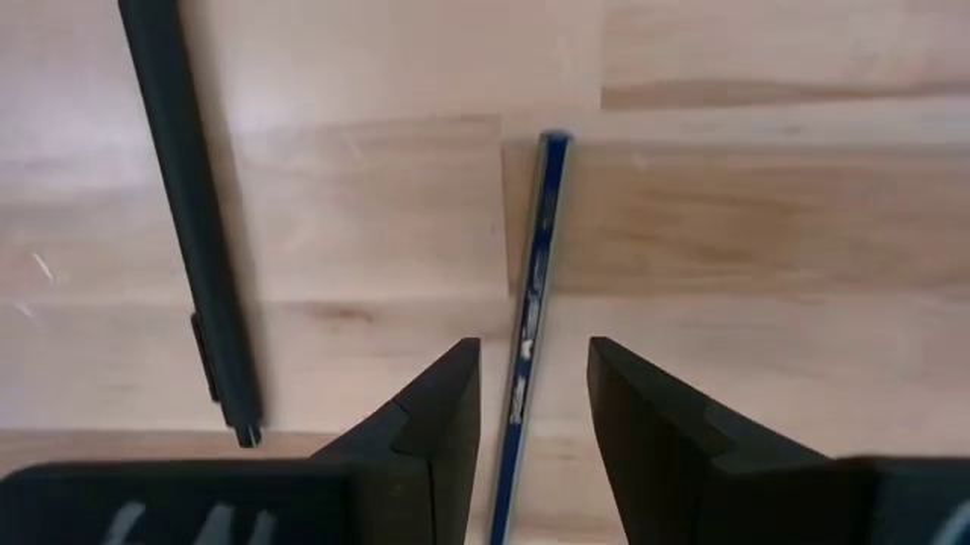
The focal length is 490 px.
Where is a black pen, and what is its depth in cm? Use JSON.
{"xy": [187, 227], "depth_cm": 11.7}
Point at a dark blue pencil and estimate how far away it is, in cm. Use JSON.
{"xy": [534, 288], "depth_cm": 12.2}
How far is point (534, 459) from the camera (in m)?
0.145
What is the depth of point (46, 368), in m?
0.145
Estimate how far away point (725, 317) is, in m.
0.121
